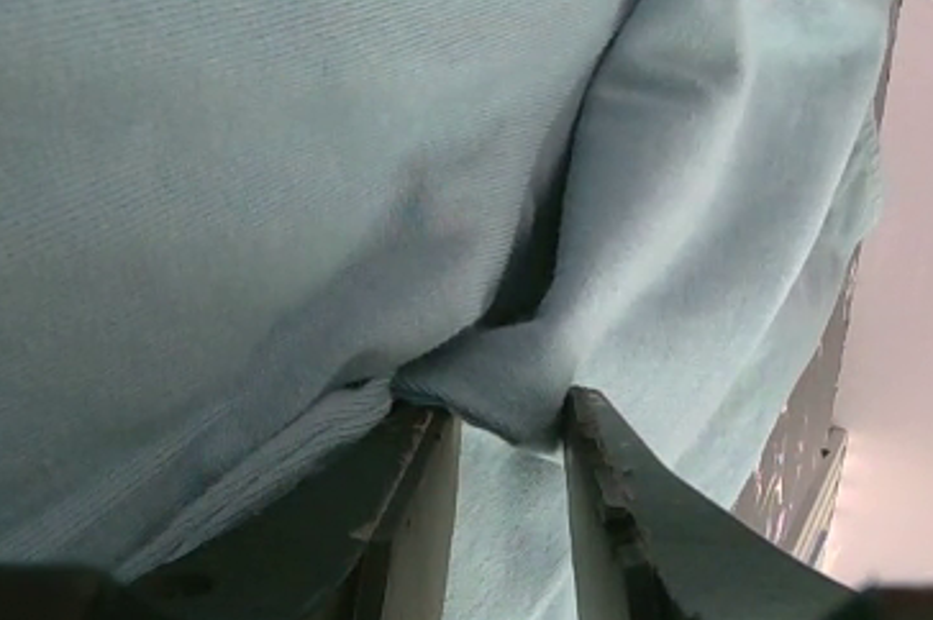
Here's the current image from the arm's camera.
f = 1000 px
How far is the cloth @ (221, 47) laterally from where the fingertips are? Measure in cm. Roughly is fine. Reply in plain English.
The lateral offset of the cloth @ (221, 47) from the gripper fingertips is 3 cm to the left.
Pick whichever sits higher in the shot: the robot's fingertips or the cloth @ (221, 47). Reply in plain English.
The cloth @ (221, 47) is higher in the shot.
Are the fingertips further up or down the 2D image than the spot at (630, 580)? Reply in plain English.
In the 2D image, the fingertips appear further up.
